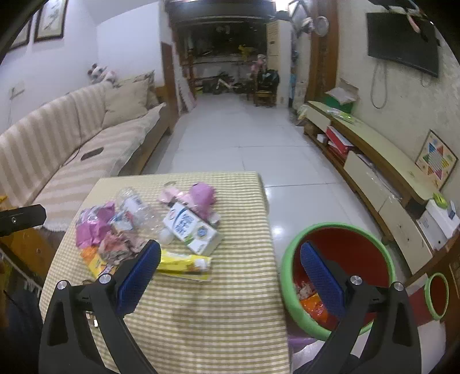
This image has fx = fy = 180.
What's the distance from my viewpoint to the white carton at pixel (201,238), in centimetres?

I'd say 28.9 cm.

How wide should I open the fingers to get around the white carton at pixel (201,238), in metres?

I'd put it at 0.051 m.

